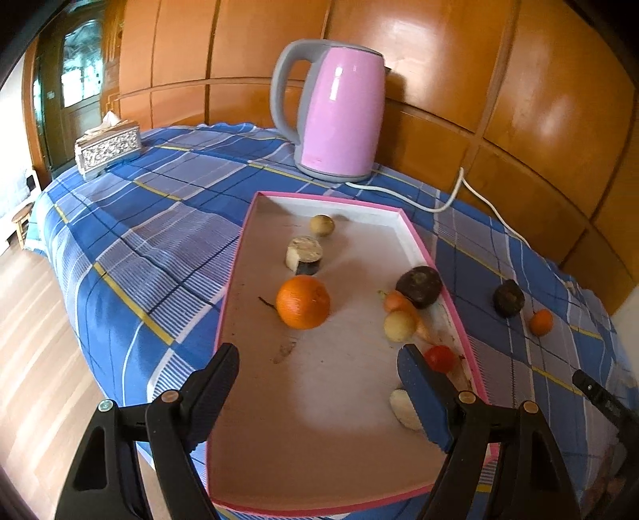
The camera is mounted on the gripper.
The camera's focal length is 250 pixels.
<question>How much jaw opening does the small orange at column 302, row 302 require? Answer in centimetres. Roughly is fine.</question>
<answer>4 cm.</answer>
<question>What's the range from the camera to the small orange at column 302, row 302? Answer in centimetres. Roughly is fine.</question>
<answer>17 cm.</answer>
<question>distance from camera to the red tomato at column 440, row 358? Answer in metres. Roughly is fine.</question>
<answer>0.17 m.</answer>
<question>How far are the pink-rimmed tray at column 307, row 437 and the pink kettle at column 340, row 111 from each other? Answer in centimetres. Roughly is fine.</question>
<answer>40 cm.</answer>
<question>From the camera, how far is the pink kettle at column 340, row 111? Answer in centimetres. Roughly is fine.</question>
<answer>31 cm.</answer>
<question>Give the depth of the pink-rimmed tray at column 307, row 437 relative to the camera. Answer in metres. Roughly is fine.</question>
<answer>0.13 m.</answer>
